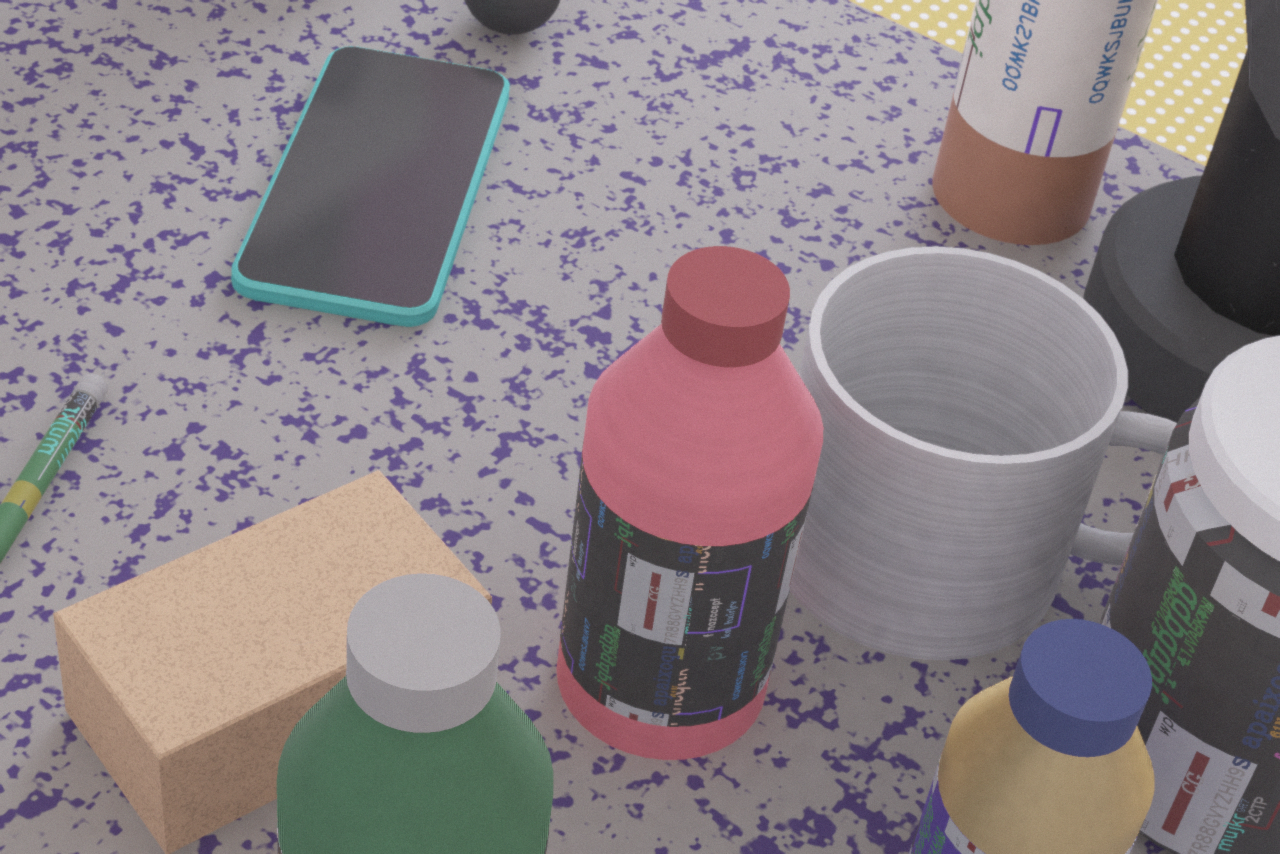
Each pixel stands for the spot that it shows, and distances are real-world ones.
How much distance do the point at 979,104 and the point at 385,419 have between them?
239 millimetres

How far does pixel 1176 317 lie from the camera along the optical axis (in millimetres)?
710

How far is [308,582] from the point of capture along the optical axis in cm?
58.0

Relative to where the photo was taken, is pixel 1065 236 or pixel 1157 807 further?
pixel 1065 236

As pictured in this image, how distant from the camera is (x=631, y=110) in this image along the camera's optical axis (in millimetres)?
821

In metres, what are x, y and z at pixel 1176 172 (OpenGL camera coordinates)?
(0.205, 0.097, -0.829)

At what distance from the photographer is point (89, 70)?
2.638 ft

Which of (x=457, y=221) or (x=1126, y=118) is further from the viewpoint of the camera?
(x=1126, y=118)

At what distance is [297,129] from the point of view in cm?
77.8

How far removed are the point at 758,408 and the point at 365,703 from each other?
14.7 centimetres

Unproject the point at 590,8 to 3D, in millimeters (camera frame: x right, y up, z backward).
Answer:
(-20, 168, -868)

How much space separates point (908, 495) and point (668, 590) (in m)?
0.082

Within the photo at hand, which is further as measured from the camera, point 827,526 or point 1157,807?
point 827,526

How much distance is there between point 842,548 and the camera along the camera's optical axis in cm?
62.2

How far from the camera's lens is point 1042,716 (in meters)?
0.487

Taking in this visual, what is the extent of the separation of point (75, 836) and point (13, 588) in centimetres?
9.0

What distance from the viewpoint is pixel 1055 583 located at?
2.117ft
